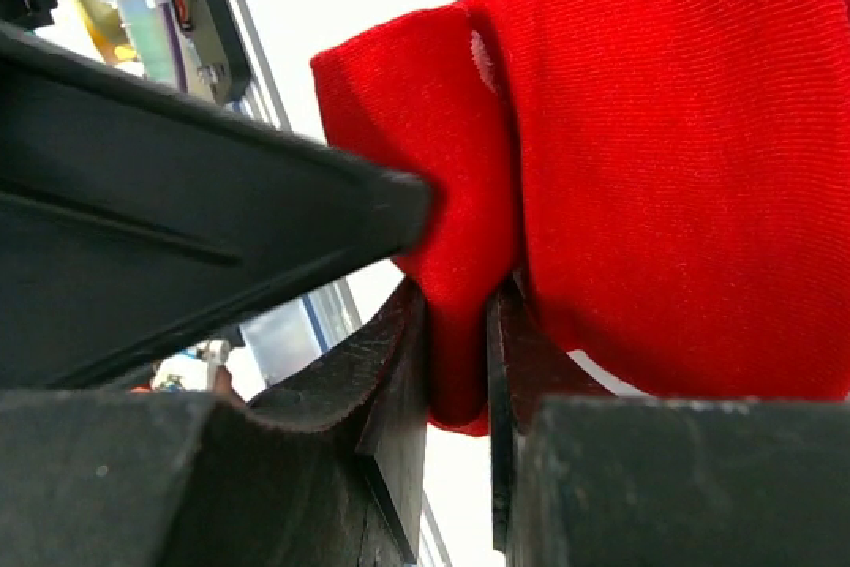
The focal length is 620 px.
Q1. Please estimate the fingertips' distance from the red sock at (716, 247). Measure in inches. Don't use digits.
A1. three inches

